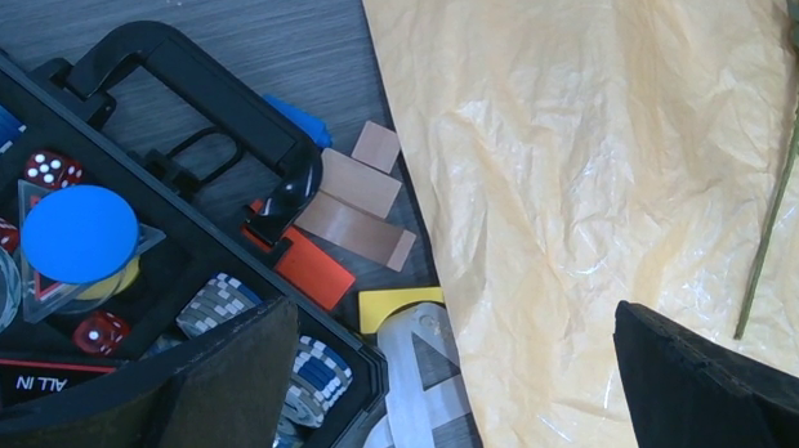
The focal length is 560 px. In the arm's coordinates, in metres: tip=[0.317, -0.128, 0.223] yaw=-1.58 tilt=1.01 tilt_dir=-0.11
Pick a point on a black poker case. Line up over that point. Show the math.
Black poker case: at (56, 97)
Spot straight below the gripper: (405, 311)
Gap right in the picture ≈ -0.182 m
Gap up in the picture ≈ 0.107 m
Picture right, in the arm's axes = (cos(yaw), sin(yaw)) = (cos(-1.58), sin(-1.58)) = (-0.009, -1.000)
Picture up, in the arm's axes = (-sin(yaw), cos(yaw)) = (1.000, -0.009)
Move = gap right × picture right + gap up × picture up = -0.182 × (-0.009, -1.000) + 0.107 × (1.000, -0.009) = (0.109, 0.181) m
Goal = tip + move = (0.317, -0.128) + (0.109, 0.181) = (0.426, 0.053) m
Length of the move = √(0.109² + 0.181²) = 0.211 m
Lined up to begin with (within 0.02 m)? 0.211 ≥ 0.02, so no
